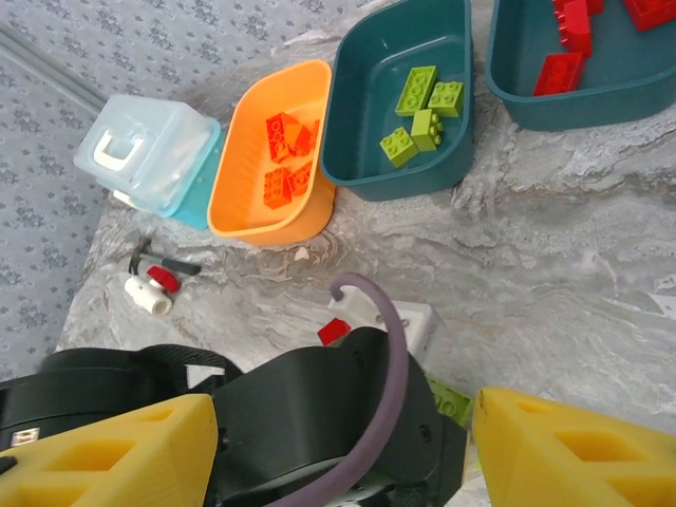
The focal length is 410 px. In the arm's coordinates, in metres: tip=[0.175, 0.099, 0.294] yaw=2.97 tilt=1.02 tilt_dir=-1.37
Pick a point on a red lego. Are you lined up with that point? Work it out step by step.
Red lego: at (562, 68)
Going straight down, the gripper lands at: (537, 444)
Error right in the image ≈ 0.098 m
Error up in the image ≈ 0.319 m
Image right, in the arm's axes = (cos(yaw), sin(yaw)) = (cos(2.97), sin(2.97)) = (-0.985, 0.171)
Image up, in the arm's axes = (-sin(yaw), cos(yaw)) = (-0.171, -0.985)
Move = error right * image right + error up * image up = 0.098 * (-0.985, 0.171) + 0.319 * (-0.171, -0.985) = (-0.151, -0.297) m
Target = tip + move = (0.175, 0.099) + (-0.151, -0.297) = (0.024, -0.198) m
Length of the move = sqrt((-0.151)^2 + (-0.297)^2) = 0.333 m
Lined up (within 0.02 m)? 0.333 >= 0.02, so no
